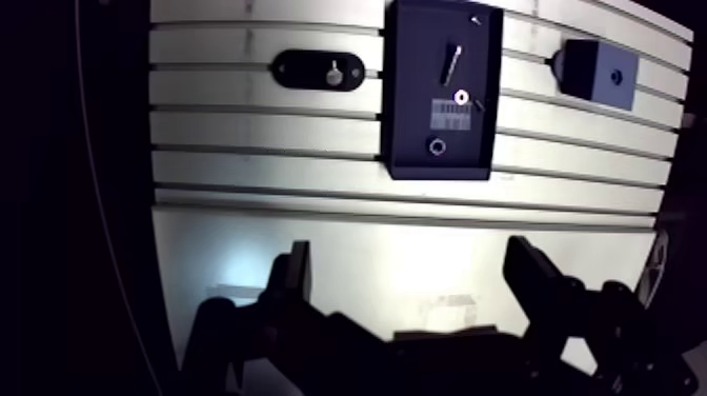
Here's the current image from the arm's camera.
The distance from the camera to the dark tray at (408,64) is 44 centimetres.
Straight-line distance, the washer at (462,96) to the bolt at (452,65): 4 centimetres.
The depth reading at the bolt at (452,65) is 43 centimetres.
